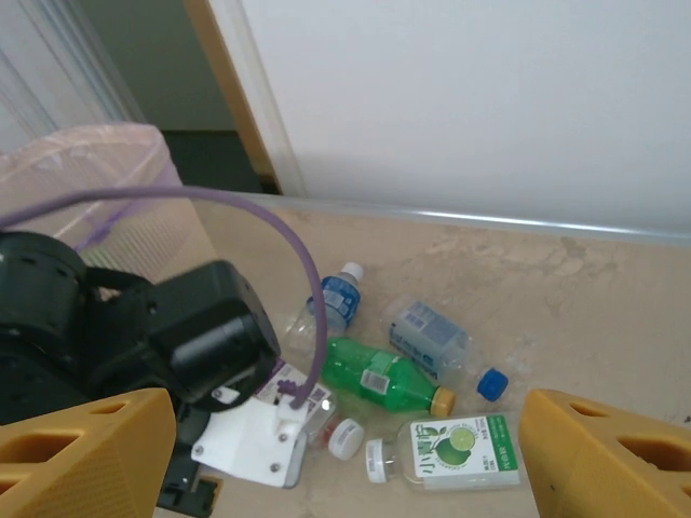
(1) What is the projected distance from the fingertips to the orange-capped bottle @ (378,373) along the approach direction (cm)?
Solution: ~28.5 centimetres
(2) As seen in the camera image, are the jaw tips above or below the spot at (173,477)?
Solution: above
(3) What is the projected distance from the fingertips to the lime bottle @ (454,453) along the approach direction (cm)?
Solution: ~20.7 centimetres
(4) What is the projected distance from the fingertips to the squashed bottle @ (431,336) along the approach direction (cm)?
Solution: ~32.4 centimetres
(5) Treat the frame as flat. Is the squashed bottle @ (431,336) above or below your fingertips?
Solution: above
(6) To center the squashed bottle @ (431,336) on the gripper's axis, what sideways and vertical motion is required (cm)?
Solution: right by 9.6 centimetres / down by 22.7 centimetres
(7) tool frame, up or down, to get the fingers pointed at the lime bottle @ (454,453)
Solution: down
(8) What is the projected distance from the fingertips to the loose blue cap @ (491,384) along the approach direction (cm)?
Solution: ~27.0 centimetres
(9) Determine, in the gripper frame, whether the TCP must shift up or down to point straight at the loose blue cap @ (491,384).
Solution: down
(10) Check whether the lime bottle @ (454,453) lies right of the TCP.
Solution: yes
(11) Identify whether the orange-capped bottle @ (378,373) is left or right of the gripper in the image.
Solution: right
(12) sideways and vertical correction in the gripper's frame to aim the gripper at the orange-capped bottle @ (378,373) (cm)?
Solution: right by 3.4 centimetres / down by 24.8 centimetres
